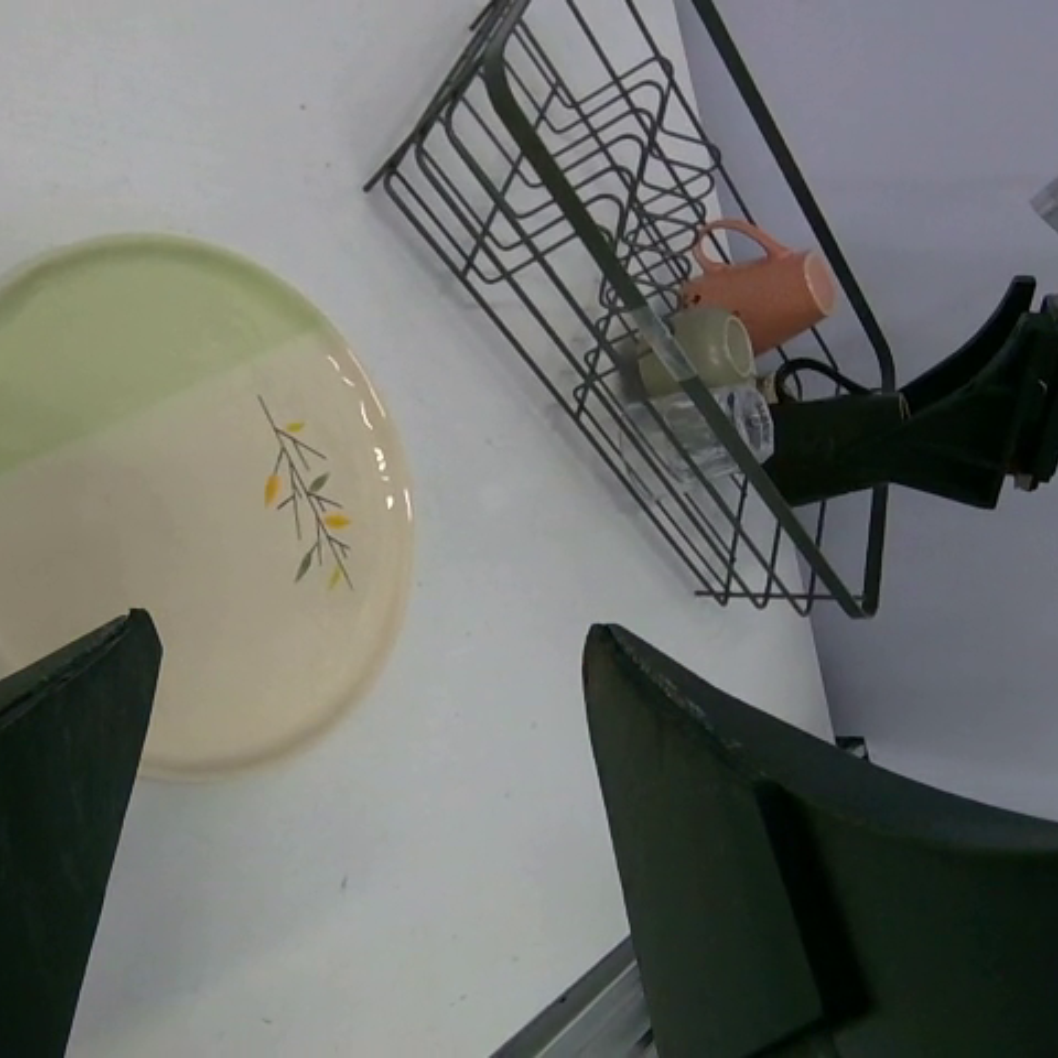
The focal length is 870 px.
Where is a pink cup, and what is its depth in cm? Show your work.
Location: (781, 292)
Edge pixels: (699, 265), (823, 319)
Size in the image = sqrt((823 - 699)^2 + (319 - 265)^2) = 135 px
Real size ≈ 9.2 cm
Distance = focal length * real size / size in the image = 870 * 9.2 / 135 = 59.3 cm
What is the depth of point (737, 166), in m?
0.768
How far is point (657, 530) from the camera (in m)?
0.586
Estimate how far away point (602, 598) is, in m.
0.528
